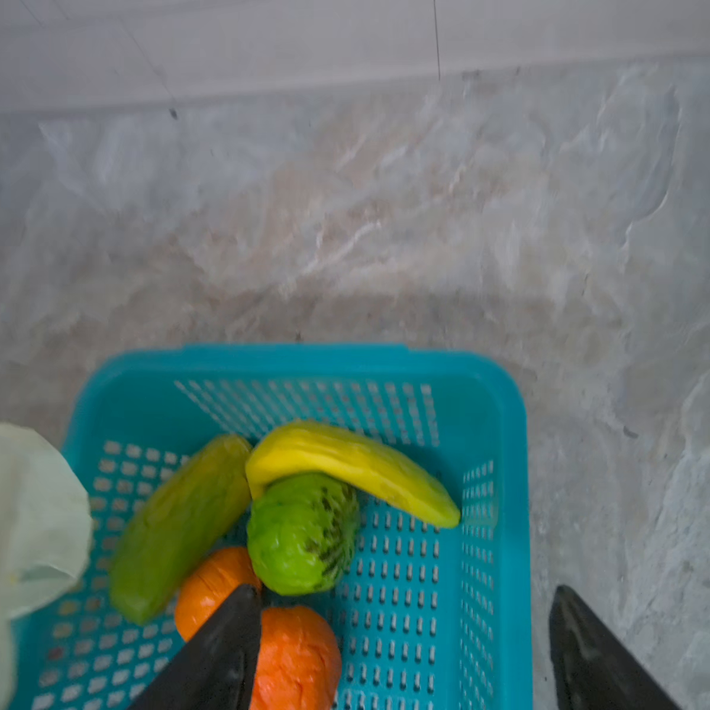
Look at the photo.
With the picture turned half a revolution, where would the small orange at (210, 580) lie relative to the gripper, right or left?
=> right
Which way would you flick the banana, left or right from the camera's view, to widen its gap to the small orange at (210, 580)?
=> right
